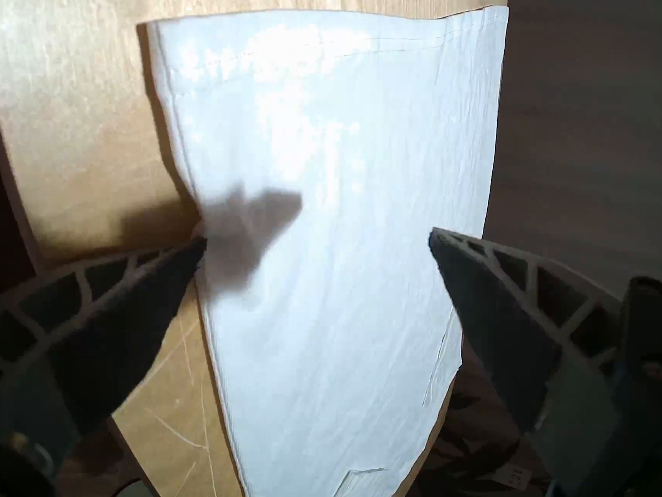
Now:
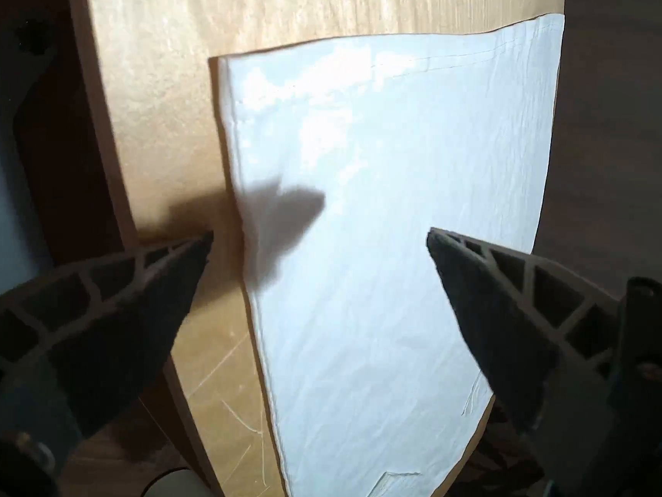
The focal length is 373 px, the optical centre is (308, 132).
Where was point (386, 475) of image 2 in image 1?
[351, 473]
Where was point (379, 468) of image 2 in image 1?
[344, 467]
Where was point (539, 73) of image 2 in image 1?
[484, 60]
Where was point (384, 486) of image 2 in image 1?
[350, 484]
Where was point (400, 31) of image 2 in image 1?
[344, 7]
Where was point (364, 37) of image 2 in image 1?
[308, 11]
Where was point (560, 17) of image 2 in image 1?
[504, 9]
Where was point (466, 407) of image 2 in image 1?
[426, 397]
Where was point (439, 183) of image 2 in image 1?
[388, 169]
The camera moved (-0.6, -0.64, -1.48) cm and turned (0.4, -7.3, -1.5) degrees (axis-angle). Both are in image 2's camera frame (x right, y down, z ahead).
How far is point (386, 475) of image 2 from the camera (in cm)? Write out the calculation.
In image 1: (351, 473)
Lens distortion: too large to triangulate
Depth by eye ≈ 29.4 cm
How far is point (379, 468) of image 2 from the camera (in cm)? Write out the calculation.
In image 1: (344, 467)
Lens distortion: too large to triangulate
Depth by eye ≈ 27.6 cm
